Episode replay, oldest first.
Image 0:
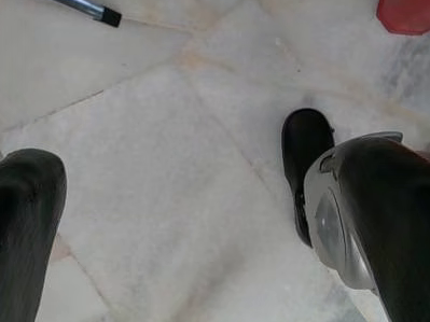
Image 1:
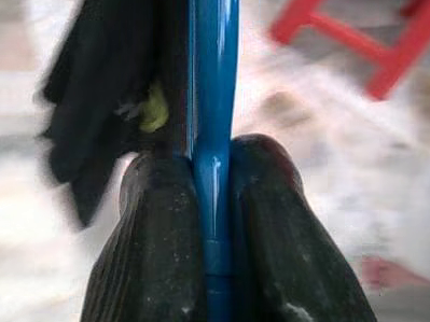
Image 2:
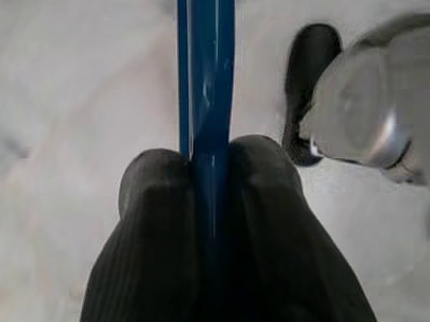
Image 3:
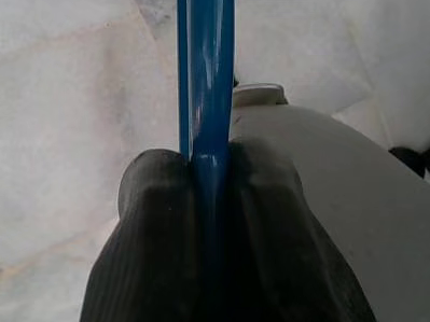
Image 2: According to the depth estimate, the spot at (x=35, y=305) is 0.72 metres from the camera.
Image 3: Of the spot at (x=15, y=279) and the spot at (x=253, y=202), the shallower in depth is the spot at (x=253, y=202).
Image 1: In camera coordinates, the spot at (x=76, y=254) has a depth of 0.79 metres.
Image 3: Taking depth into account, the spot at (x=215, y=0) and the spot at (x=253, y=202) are 0.04 metres apart.
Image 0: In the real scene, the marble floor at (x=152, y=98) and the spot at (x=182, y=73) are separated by 0.06 metres, point to point.
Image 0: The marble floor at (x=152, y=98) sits 0.64 metres from the camera.
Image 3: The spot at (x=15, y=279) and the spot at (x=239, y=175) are 0.68 metres apart.
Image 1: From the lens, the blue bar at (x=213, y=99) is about 0.08 metres away.
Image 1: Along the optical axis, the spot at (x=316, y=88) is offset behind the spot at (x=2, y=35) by 0.16 metres.
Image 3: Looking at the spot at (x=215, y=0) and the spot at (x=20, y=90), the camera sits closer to the spot at (x=215, y=0).
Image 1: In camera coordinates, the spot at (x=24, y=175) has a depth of 0.82 metres.
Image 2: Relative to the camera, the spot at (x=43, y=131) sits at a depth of 0.64 metres.
